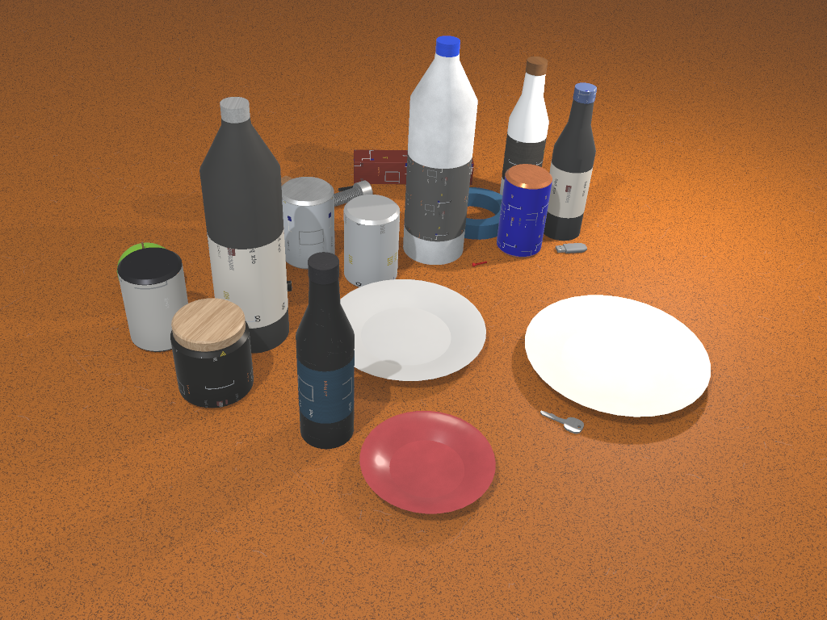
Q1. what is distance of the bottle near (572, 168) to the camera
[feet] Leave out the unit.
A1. 4.0

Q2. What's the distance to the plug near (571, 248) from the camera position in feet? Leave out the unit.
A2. 4.2

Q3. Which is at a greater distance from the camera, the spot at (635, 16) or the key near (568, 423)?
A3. spot at (635, 16)

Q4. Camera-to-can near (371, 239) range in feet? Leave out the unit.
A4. 3.7

